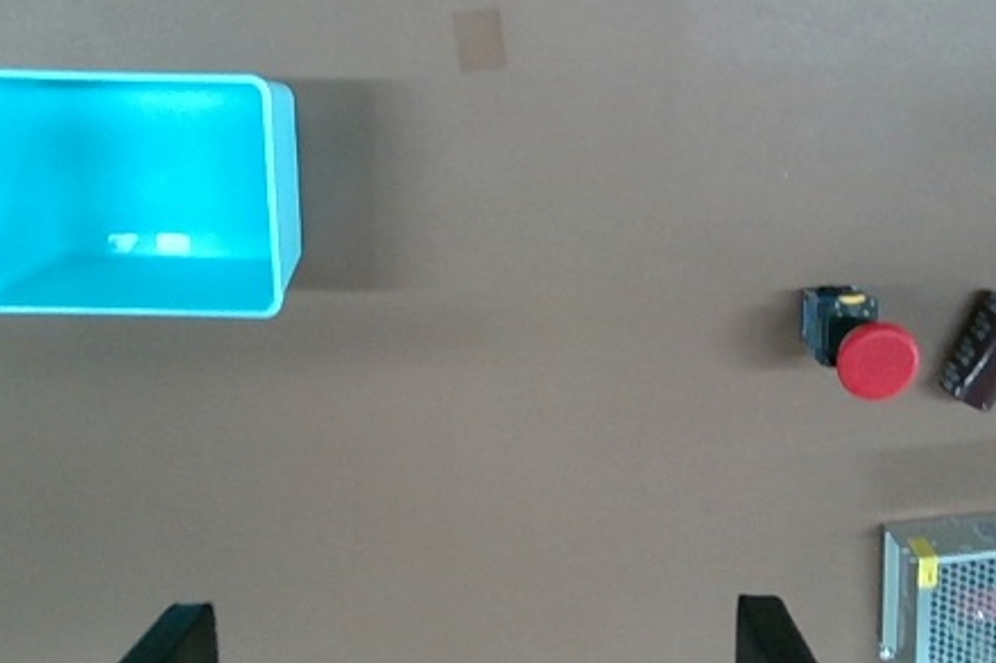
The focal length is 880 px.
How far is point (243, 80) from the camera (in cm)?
36.8
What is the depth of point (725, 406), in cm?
49.4
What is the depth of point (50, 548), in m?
0.51
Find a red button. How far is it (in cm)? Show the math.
Location: (879, 356)
Edge pixels: (838, 360), (917, 360)
Size in pixels = 917 - 838 = 79 px
Actual size ≈ 3.7 cm
Distance from the camera = focal length × actual size / size in pixels = 880 × 3.7 / 79 = 41.2 cm
